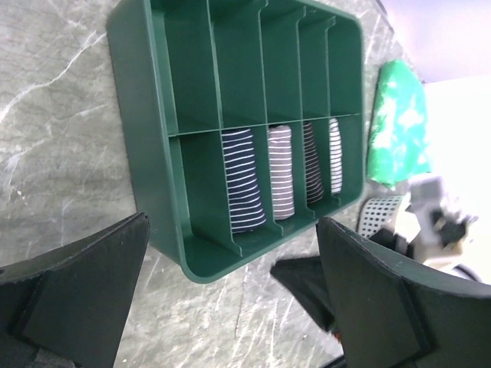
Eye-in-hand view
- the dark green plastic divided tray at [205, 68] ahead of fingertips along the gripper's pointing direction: 0.153 metres
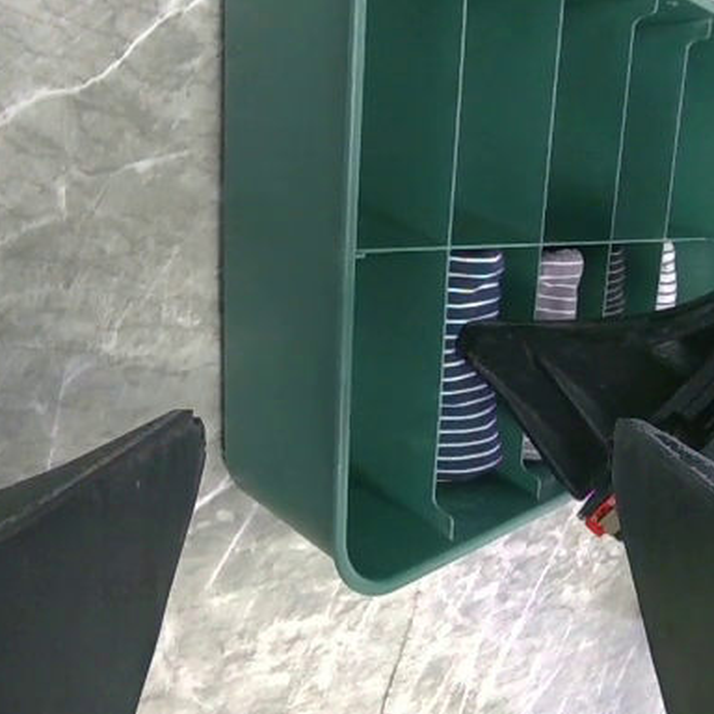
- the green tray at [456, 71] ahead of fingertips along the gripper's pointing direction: 0.154 metres
